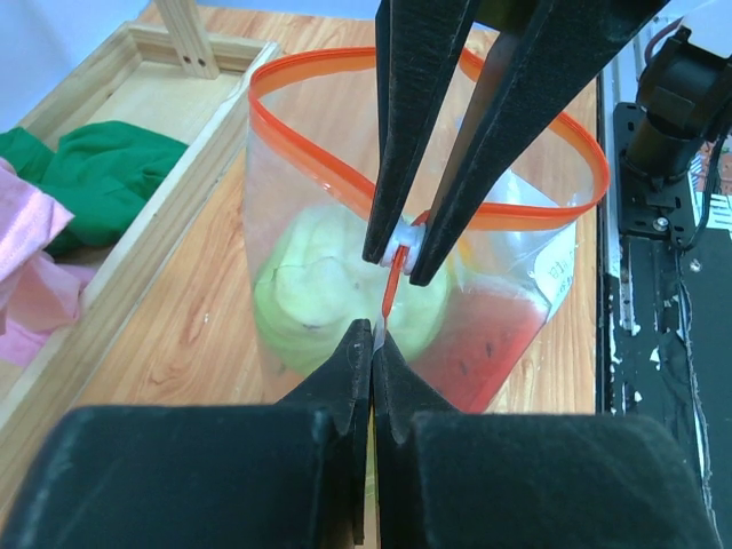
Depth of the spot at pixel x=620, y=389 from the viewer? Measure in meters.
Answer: The depth is 0.368 m.
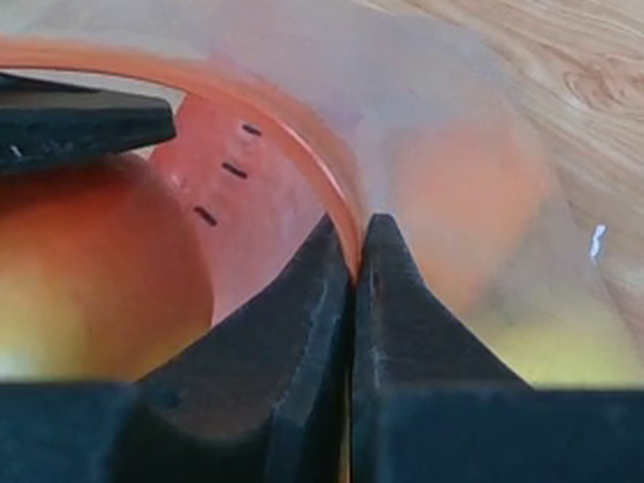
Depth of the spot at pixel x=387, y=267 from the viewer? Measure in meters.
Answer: The depth is 0.116 m.
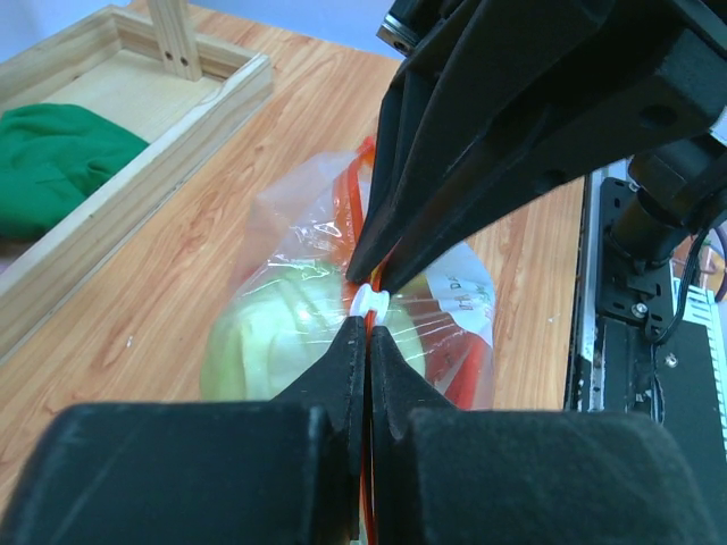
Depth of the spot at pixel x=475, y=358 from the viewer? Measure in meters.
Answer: The depth is 0.171 m.
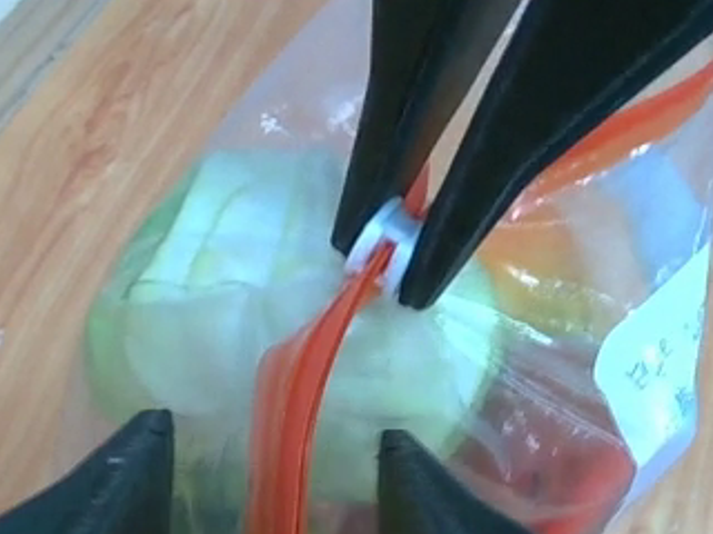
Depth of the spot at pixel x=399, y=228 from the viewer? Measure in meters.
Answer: The depth is 0.146 m.
